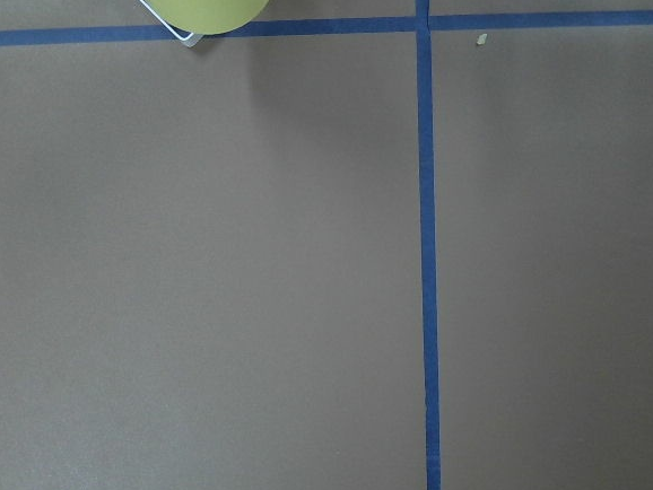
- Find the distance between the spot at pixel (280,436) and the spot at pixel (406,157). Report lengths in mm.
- 215 millimetres.
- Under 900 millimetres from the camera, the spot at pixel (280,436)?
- Yes.
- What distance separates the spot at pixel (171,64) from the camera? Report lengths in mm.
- 354 millimetres.
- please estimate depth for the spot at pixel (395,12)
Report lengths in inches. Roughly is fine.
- 14 inches.
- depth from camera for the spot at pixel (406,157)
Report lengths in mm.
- 361 millimetres.
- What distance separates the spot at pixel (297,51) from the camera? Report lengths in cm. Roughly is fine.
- 36 centimetres.
